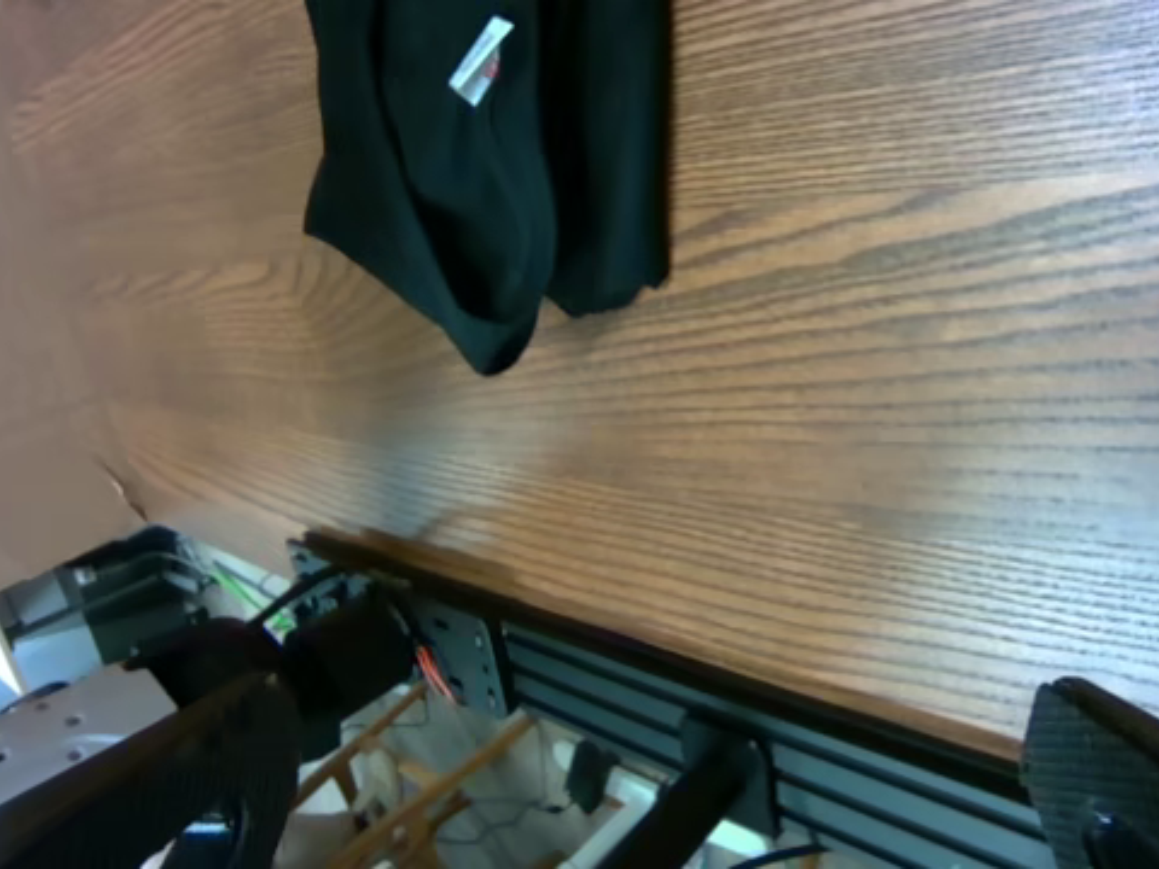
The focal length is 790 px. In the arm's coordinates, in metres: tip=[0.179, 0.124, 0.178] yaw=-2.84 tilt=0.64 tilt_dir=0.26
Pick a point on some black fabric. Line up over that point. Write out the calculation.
Black fabric: at (493, 201)
Going straight down, the gripper lands at: (1040, 349)
Offset right in the image ~ -0.226 m
Offset up in the image ~ 0.027 m
Image right, in the arm's axes = (cos(yaw), sin(yaw)) = (cos(-2.84), sin(-2.84)) = (-0.955, -0.297)
Image up, in the arm's axes = (-sin(yaw), cos(yaw)) = (0.297, -0.955)
Move = offset right * image right + offset up * image up = -0.226 * (-0.955, -0.297) + 0.027 * (0.297, -0.955) = (0.224, 0.041) m
New position = tip + move = (0.179, 0.124) + (0.224, 0.041) = (0.403, 0.165) m
Length of the move = sqrt(0.224**2 + 0.041**2) = 0.228 m
Already lined up (within 0.02 m)? 0.228 >= 0.02, so no
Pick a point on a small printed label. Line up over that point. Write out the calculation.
Small printed label: at (472, 76)
Going straight down, the gripper lands at: (1040, 349)
Offset right in the image ~ -0.232 m
Offset up in the image ~ 0.078 m
Image right, in the arm's axes = (cos(yaw), sin(yaw)) = (cos(-2.84), sin(-2.84)) = (-0.955, -0.297)
Image up, in the arm's axes = (-sin(yaw), cos(yaw)) = (0.297, -0.955)
Move = offset right * image right + offset up * image up = -0.232 * (-0.955, -0.297) + 0.078 * (0.297, -0.955) = (0.245, -0.006) m
New position = tip + move = (0.179, 0.124) + (0.245, -0.006) = (0.424, 0.118) m
Length of the move = sqrt(0.245**2 + (-0.006)**2) = 0.245 m
Already lined up (within 0.02 m)? 0.245 >= 0.02, so no
